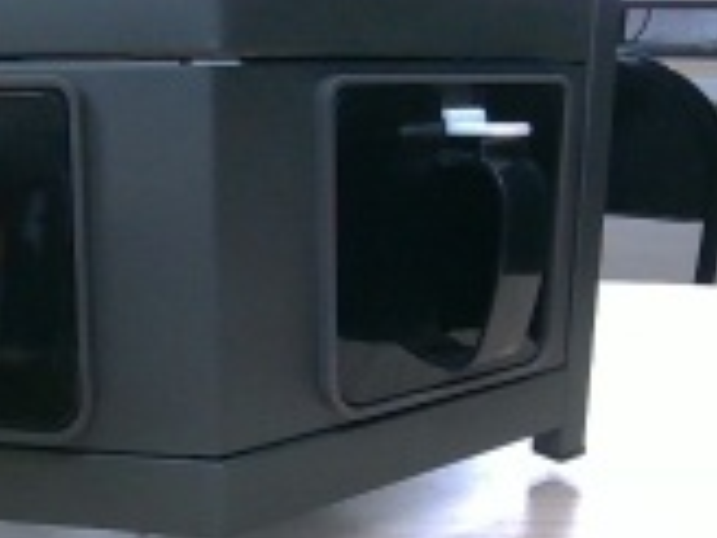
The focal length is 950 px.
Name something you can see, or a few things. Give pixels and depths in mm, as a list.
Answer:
- rack (225, 229): 202 mm

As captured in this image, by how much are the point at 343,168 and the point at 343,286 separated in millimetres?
27

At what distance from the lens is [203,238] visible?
0.660 feet

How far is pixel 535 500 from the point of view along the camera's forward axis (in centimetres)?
29.4

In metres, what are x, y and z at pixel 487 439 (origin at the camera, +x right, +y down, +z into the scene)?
(0.036, 0.048, 0.271)

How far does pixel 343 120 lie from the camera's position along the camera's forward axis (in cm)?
21.7

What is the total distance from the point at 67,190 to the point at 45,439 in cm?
5.9

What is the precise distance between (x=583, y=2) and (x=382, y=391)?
0.12 metres

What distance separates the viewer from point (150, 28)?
19.7cm

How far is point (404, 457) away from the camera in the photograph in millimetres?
249

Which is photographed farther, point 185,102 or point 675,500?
point 675,500

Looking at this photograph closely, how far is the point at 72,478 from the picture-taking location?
21.7 centimetres

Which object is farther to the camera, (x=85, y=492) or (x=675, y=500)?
(x=675, y=500)

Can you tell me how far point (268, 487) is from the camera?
8.64 inches

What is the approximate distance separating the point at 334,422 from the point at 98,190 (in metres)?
0.08

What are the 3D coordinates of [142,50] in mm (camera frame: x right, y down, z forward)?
(-45, -45, 198)

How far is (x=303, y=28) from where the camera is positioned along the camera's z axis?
208mm

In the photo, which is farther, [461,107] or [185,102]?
[461,107]
